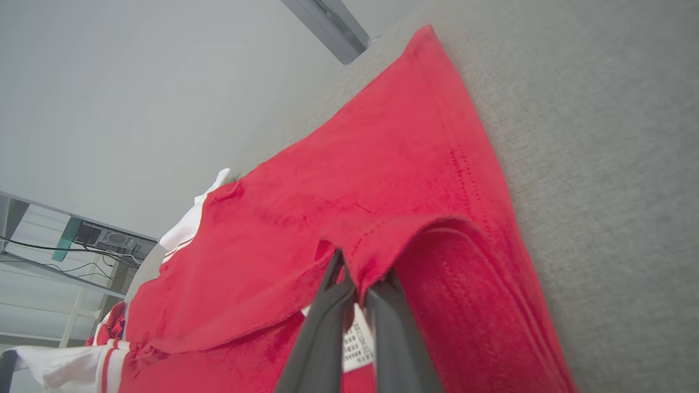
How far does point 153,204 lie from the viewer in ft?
2.946

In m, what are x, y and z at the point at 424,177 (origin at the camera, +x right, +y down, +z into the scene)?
(0.040, -0.010, 0.153)

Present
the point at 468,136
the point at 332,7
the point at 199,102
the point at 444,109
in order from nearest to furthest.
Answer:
the point at 468,136 < the point at 444,109 < the point at 332,7 < the point at 199,102

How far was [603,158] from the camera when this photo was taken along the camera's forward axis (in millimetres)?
102

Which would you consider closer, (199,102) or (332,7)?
(332,7)

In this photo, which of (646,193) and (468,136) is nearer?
(646,193)

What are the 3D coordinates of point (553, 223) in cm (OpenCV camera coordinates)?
(7.6, 1.0, 10.3)

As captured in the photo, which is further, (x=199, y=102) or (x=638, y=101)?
(x=199, y=102)

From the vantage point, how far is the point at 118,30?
50.4cm

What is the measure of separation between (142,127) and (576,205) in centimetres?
80.7

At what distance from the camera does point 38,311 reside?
1.822 meters

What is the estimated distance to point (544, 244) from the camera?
0.333 feet

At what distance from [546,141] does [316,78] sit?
51.8 centimetres

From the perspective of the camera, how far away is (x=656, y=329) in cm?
7.1

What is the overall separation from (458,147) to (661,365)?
0.111 metres

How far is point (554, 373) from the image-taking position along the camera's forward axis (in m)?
0.080

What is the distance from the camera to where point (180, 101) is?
2.015 ft

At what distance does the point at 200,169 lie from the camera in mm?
773

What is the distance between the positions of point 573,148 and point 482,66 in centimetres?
8.5

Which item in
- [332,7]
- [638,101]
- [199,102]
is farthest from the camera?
[199,102]

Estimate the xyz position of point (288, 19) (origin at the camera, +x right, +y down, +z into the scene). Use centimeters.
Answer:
(-10.1, -29.1, 49.4)

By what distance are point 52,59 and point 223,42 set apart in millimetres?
334

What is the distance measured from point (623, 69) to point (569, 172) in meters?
0.050
